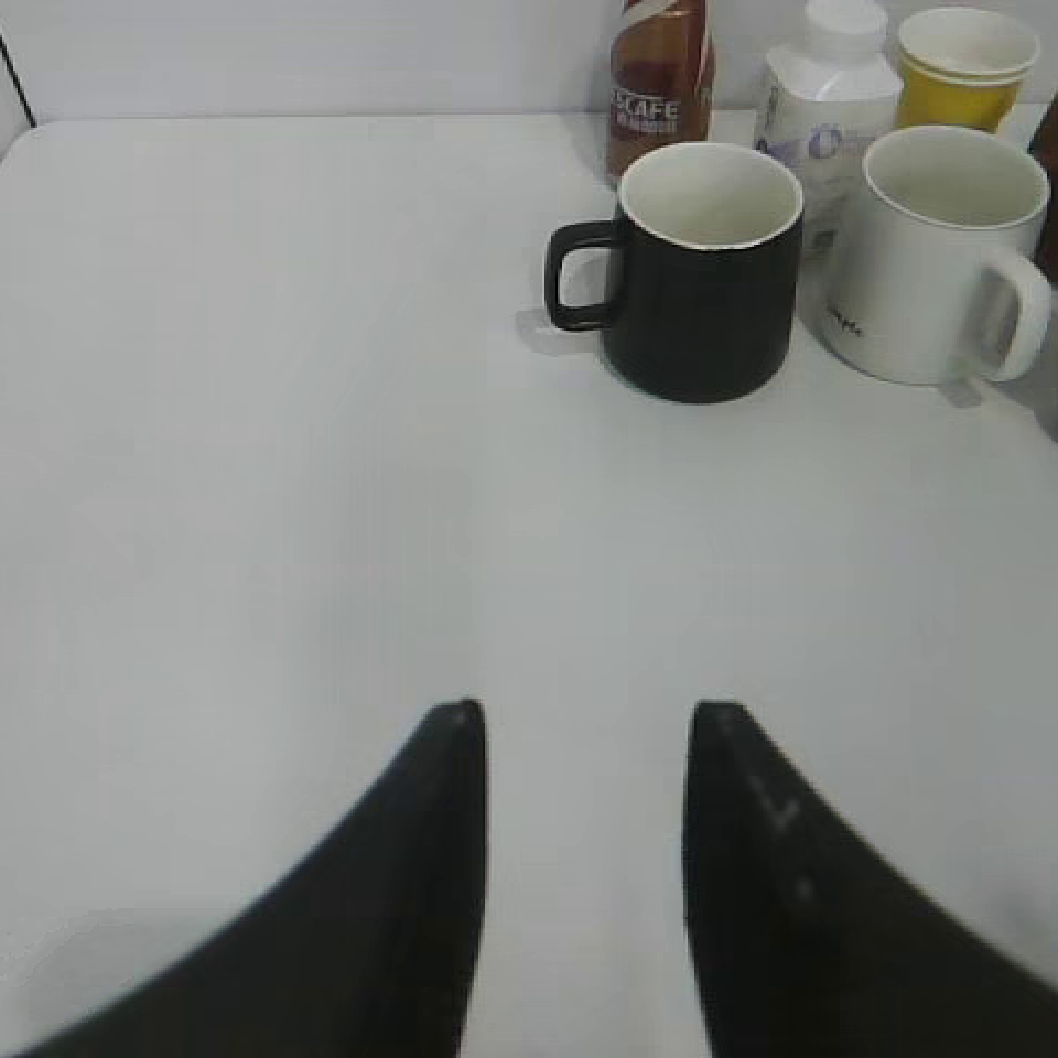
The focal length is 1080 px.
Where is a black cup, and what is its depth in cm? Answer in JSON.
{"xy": [702, 274], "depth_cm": 43.7}
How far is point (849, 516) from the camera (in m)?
0.447
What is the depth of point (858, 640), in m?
0.403
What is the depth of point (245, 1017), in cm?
6.4
